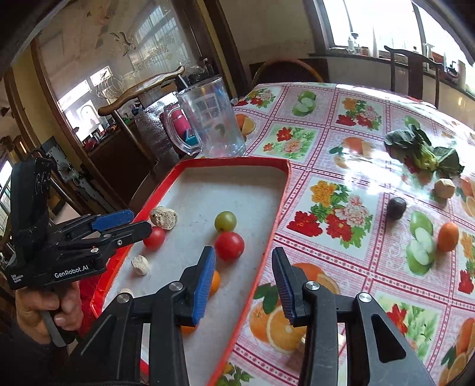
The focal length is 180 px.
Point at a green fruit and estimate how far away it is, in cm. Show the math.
Location: (225, 221)
Edges: (214, 221), (236, 221)
Apparent size = 236 − 214 = 22 px
Actual size ≈ 2.5 cm
Distance = focal length × actual size / apparent size = 180 × 2.5 / 22 = 20.5 cm
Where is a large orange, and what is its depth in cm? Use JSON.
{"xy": [258, 318], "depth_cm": 14.8}
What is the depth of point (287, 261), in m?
0.101
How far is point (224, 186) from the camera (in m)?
0.278
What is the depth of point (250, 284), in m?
0.172
